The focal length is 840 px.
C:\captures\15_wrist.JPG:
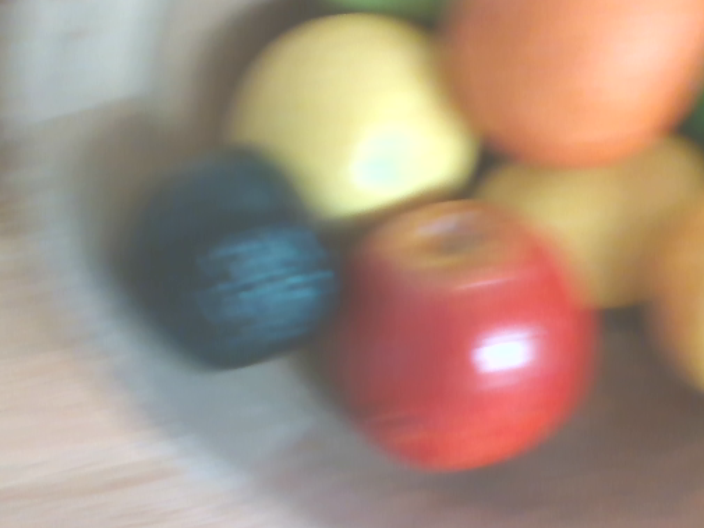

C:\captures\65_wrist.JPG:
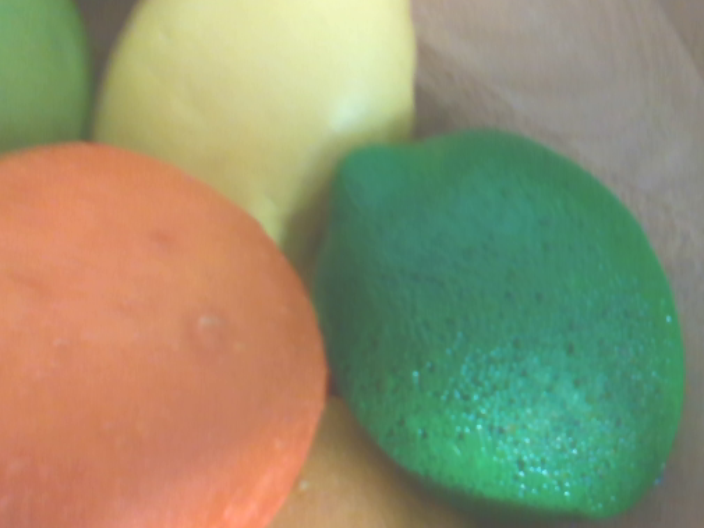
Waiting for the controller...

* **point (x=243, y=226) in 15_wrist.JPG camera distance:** 9.2 inches.
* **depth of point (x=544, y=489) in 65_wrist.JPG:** 5.2 inches.
